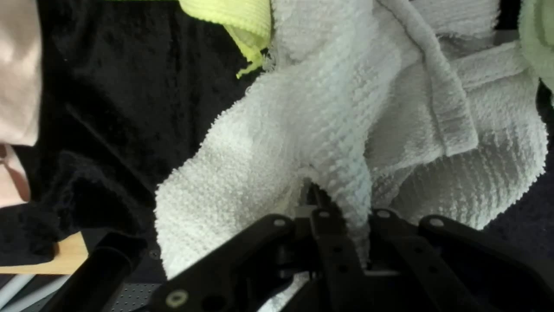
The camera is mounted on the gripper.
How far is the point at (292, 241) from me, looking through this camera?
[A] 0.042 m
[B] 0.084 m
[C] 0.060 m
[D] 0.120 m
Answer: [D] 0.120 m
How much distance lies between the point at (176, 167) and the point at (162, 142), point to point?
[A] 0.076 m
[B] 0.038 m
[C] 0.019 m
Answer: [C] 0.019 m
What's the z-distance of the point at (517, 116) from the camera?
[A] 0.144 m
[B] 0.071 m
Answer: [A] 0.144 m
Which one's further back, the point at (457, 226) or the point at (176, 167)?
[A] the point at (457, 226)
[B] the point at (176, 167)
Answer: [B] the point at (176, 167)
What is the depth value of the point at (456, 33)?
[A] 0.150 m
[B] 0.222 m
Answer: [A] 0.150 m
